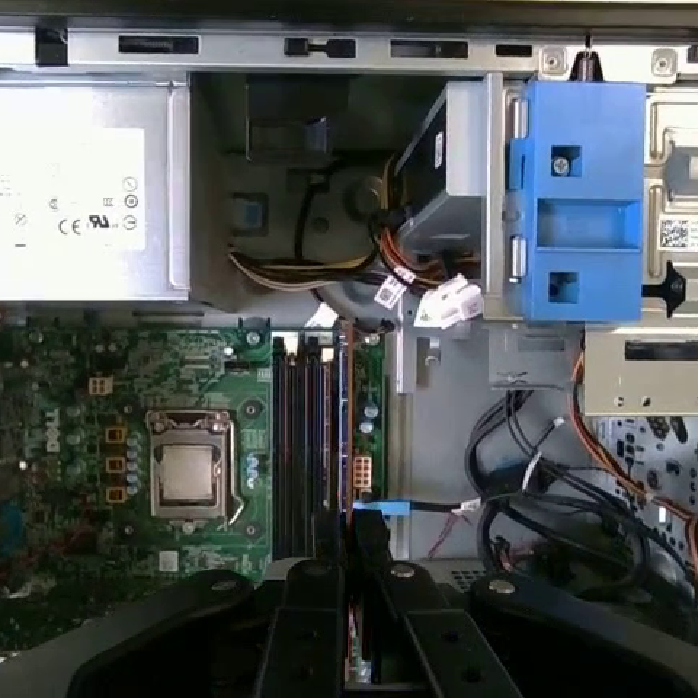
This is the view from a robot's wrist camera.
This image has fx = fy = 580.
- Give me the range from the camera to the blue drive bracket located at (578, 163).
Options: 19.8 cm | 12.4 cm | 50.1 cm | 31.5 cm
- 19.8 cm
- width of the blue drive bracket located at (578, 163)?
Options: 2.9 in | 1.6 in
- 1.6 in
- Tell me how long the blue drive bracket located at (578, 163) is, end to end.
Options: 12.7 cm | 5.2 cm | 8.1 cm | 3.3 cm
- 8.1 cm
